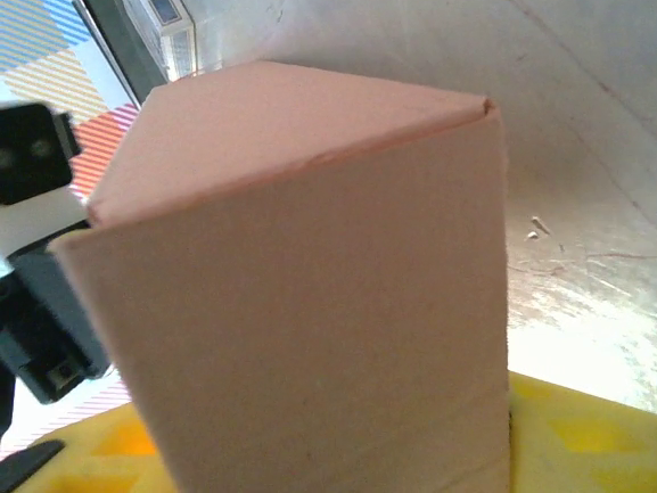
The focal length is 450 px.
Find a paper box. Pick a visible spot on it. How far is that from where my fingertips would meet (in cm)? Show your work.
Where the fingertips would meet: pixel (366, 390), depth ≈ 9.3 cm
Paper box: pixel (287, 273), depth ≈ 4.9 cm
Forward = object depth − fingertip depth = 4.9 − 9.3 = -4.4 cm
Right of the fingertips ≈ -0.9 cm
Down from the fingertips ≈ -2.9 cm
Distance = √(forward² + right² + down²) = √((-4.4)² + (-0.9)² + (-2.9)²) = 5.3 cm
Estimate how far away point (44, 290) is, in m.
0.18
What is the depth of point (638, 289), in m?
0.07
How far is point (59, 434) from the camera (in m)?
0.07
